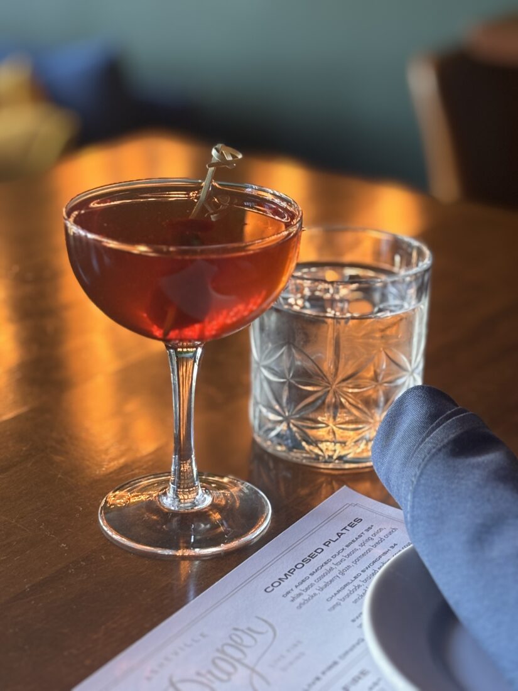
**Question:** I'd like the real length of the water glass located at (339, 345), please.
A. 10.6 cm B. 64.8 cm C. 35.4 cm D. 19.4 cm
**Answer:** A

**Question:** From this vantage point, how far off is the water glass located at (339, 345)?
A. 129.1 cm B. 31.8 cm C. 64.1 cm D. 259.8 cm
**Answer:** C

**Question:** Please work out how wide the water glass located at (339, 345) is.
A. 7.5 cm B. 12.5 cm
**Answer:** A

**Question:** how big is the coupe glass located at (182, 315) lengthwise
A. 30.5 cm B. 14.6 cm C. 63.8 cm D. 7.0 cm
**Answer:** B

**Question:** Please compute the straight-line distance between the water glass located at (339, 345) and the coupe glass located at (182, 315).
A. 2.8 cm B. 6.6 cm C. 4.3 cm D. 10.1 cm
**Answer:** D

